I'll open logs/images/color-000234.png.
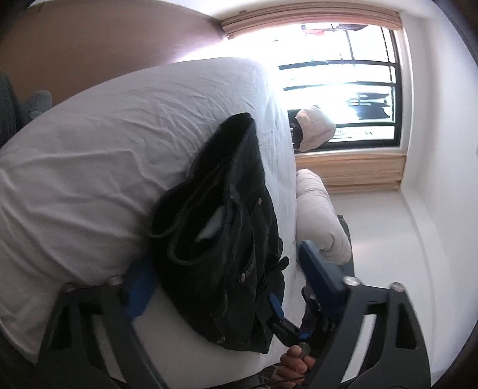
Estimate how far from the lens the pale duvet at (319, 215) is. 125.0 cm.
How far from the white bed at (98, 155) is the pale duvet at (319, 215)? I get 137.5 cm.
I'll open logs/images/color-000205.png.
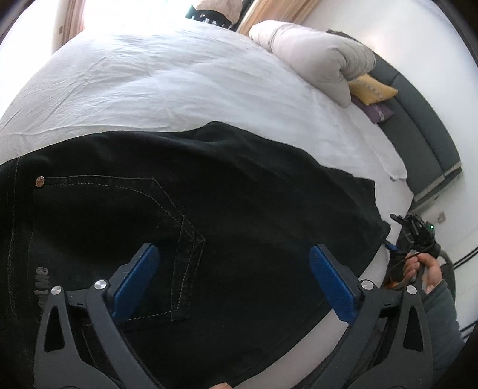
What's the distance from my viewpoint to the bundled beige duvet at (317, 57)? Roughly 72.9 cm from the viewpoint.
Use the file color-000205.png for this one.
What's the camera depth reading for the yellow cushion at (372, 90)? 96.3 cm, roughly.
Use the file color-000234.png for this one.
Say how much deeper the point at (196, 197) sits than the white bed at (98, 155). The gap is 4.6 cm.
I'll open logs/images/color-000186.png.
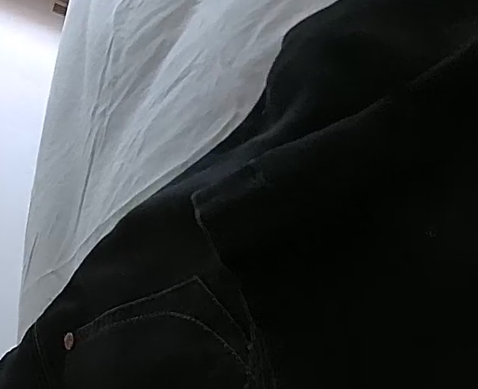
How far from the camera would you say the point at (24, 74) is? The depth is 167.4 cm.
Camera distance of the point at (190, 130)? I'd estimate 27.2 cm.
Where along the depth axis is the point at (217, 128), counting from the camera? Around 25.0 cm.
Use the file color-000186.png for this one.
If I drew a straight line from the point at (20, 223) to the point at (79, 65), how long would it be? Roughly 93.1 cm.
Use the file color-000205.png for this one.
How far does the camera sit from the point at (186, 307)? 12.9 cm.
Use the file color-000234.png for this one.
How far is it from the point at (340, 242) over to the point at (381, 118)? The distance is about 240.5 cm.
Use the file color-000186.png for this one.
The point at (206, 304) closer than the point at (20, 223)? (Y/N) Y.
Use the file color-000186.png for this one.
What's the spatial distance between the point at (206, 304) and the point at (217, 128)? 10.5 cm or so.
